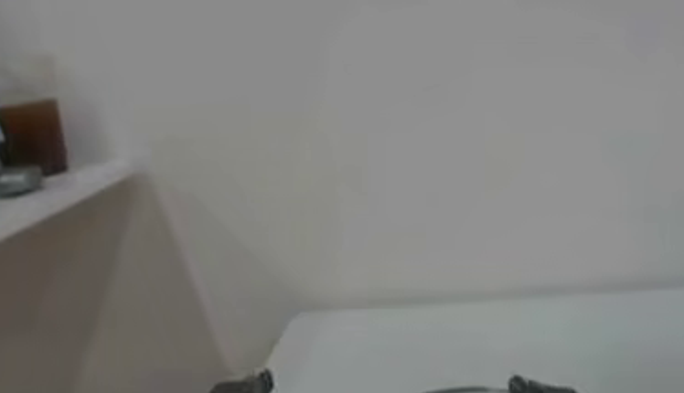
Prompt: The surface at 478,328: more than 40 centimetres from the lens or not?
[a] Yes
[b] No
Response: a

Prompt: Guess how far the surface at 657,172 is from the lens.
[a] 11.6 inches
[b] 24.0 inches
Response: b

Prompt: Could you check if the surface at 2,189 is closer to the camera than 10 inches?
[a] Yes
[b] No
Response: b

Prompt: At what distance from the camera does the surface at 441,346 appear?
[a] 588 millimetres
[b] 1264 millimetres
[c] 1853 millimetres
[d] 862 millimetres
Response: a

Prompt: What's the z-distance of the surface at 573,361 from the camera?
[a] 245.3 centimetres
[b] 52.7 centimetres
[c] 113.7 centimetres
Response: b

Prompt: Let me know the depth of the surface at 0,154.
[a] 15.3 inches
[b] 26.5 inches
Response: b

